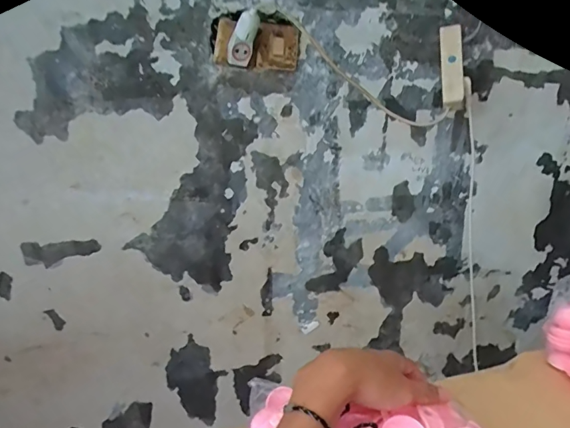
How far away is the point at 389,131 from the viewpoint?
948 mm

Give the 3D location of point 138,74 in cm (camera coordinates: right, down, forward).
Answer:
(-29.0, -27.6, 84.6)

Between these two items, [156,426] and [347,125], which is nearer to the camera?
[347,125]

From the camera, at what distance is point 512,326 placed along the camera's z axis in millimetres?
1154

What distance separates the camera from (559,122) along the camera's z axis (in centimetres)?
104.0

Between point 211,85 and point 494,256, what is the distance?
0.805 m

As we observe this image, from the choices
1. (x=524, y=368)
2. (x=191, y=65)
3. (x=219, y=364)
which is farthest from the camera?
(x=219, y=364)

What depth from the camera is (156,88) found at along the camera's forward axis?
0.851m

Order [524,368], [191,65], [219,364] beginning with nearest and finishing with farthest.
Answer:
[524,368], [191,65], [219,364]

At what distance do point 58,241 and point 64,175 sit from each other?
15.7 centimetres

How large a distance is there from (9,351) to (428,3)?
115.8 cm

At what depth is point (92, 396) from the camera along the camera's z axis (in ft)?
3.146

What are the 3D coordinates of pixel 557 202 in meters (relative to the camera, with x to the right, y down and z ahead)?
(0.700, -0.028, 1.099)

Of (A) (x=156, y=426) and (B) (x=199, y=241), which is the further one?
(A) (x=156, y=426)

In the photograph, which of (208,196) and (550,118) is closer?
(208,196)

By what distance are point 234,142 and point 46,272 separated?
475mm

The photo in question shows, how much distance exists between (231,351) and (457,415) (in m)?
0.689

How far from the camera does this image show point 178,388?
99.8 cm

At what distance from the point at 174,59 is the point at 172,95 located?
71mm

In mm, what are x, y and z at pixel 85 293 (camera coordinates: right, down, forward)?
(-424, 170, 909)

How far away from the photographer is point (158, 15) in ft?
2.740

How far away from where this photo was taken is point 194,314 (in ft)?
3.148

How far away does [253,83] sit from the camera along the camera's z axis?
0.876 metres
